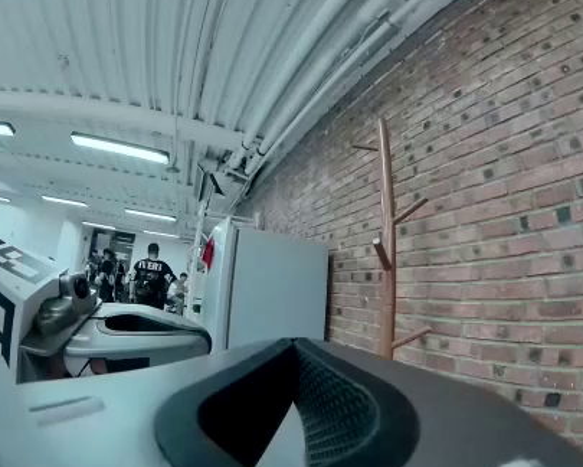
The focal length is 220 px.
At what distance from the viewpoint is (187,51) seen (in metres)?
1.360

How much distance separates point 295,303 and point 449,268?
0.646 meters

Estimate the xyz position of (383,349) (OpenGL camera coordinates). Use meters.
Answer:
(0.197, -0.249, -0.408)

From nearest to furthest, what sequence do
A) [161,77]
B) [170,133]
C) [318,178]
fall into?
[318,178], [161,77], [170,133]

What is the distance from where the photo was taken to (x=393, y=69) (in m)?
0.935

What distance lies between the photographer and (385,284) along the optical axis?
44.4cm

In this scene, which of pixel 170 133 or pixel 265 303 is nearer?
pixel 265 303

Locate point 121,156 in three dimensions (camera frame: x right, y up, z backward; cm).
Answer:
(-276.0, 126.3, -293.3)

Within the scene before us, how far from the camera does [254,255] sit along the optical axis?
0.913 meters

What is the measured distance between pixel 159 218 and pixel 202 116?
9.279 feet

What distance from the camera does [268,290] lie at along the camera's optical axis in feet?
2.990

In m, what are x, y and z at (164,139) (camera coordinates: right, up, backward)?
(-1.637, 1.222, -2.474)

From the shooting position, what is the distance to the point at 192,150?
274.0 cm

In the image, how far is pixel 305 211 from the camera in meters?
1.556

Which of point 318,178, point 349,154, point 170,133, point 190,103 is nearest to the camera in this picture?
point 349,154

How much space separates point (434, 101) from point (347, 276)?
876mm

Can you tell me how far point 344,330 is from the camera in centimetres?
98.3

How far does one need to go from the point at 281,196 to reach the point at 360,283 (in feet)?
4.295

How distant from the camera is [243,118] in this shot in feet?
7.112

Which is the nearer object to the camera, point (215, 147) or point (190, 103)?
point (190, 103)

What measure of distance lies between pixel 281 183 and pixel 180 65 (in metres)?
1.404

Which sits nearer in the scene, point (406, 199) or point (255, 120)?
point (406, 199)

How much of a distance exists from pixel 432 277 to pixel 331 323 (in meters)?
0.604
